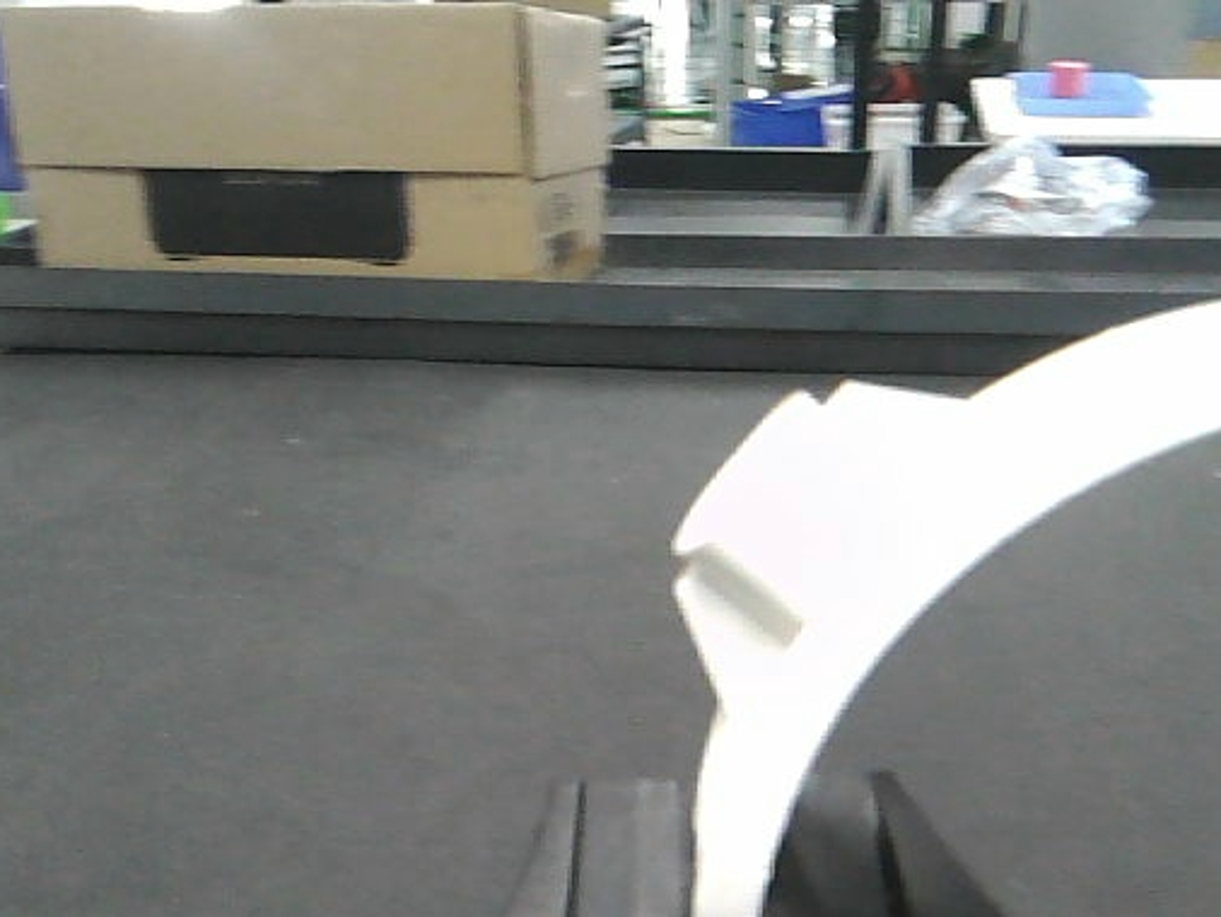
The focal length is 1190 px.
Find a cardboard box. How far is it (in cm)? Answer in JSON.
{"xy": [271, 138], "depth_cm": 99.7}
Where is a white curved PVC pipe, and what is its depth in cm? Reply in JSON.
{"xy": [855, 505], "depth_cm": 10.1}
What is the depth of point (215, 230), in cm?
104.0
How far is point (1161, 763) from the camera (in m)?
0.580
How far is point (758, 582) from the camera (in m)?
0.109
